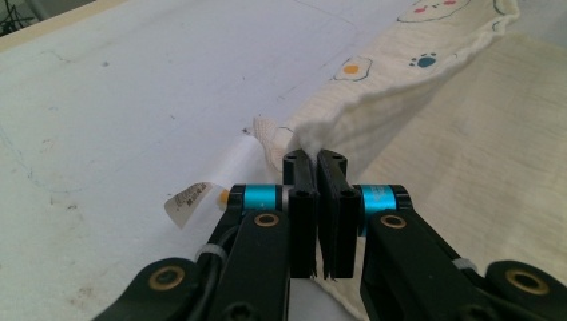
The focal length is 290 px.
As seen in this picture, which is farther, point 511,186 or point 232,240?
point 511,186

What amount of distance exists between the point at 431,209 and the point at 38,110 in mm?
286

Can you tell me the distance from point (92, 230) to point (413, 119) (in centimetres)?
21.6

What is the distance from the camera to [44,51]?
0.888ft

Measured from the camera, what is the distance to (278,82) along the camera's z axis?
235 millimetres

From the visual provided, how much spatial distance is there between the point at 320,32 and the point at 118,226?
24.0cm

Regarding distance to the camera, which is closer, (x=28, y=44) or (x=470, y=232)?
(x=470, y=232)

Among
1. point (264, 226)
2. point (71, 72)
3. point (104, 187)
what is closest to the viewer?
point (264, 226)

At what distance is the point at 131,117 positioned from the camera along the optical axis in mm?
214

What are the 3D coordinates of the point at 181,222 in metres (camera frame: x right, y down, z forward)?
(-0.053, 0.033, 0.150)

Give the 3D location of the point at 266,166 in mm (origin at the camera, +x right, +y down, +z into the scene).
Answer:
(-8, 4, 148)

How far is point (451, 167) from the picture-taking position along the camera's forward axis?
0.180 metres

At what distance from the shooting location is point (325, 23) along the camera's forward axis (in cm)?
29.5

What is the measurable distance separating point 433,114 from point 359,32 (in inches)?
4.86

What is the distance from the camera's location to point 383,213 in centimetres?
7.5

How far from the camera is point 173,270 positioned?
5.8 cm

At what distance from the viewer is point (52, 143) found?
0.200 meters

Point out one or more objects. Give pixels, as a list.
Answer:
- white label (194, 197)
